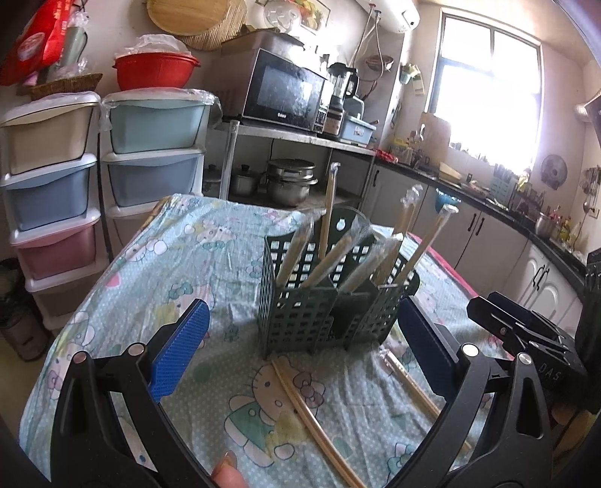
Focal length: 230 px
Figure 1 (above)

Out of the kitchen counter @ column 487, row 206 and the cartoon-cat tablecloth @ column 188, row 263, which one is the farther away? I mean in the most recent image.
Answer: the kitchen counter
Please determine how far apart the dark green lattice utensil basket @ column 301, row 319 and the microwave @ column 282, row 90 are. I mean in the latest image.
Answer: approximately 0.796 m
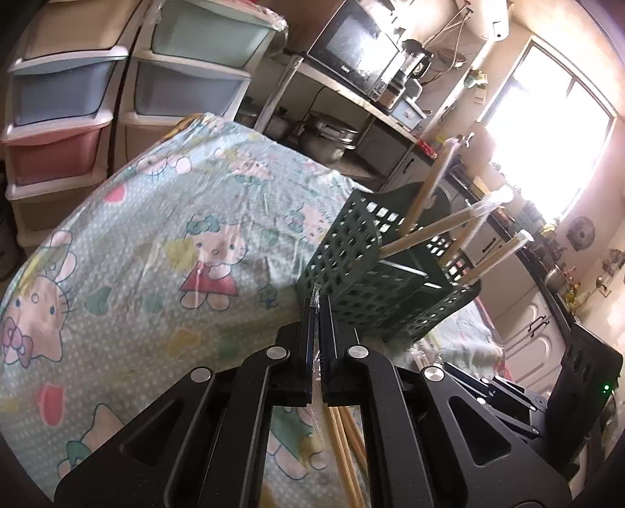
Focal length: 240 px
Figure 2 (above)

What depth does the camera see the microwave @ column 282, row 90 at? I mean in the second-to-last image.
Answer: approximately 0.716 m
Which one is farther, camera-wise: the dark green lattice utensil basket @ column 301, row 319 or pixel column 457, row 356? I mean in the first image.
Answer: the dark green lattice utensil basket @ column 301, row 319
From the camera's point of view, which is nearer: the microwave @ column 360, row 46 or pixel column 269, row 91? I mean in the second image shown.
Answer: the microwave @ column 360, row 46
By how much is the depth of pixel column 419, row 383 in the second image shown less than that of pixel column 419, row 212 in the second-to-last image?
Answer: 1.336 m
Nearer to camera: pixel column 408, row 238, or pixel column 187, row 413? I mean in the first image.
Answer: pixel column 187, row 413
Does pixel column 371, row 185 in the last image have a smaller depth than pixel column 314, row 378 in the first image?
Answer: no
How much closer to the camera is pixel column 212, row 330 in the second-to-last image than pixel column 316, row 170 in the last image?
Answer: 0.269 m
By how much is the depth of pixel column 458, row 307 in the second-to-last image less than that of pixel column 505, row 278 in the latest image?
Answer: 0.768 m
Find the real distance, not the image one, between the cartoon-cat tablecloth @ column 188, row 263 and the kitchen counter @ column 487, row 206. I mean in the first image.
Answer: approximately 1.576 m
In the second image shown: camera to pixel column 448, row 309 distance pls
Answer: approximately 0.240 m
